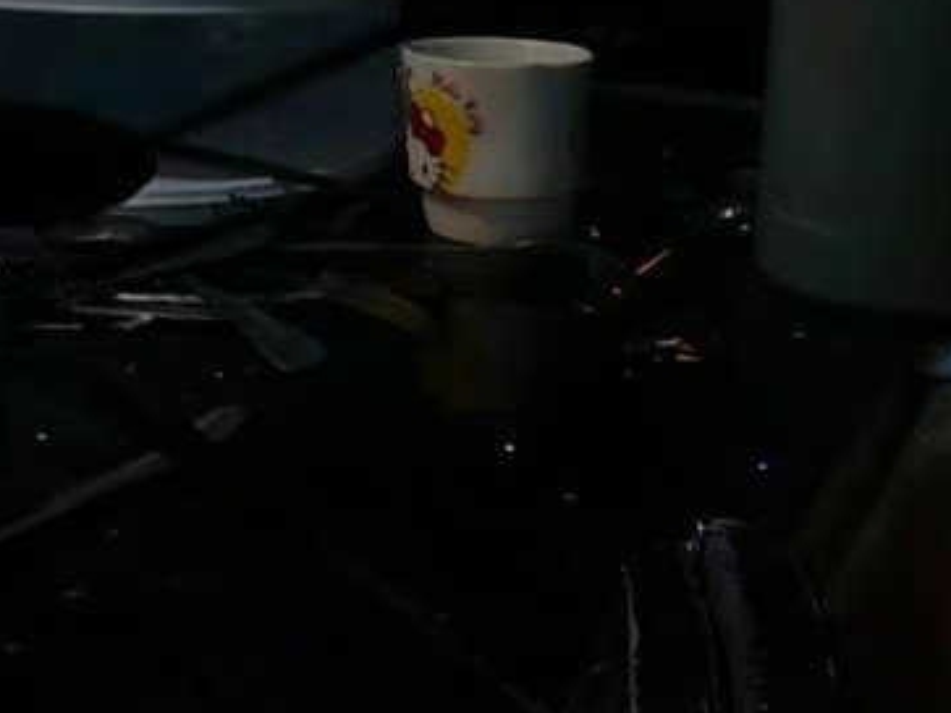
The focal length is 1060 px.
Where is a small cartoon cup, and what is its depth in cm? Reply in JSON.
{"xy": [496, 108], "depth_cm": 46.3}
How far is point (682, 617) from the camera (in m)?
0.089
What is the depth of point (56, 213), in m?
0.249
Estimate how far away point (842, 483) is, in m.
0.336
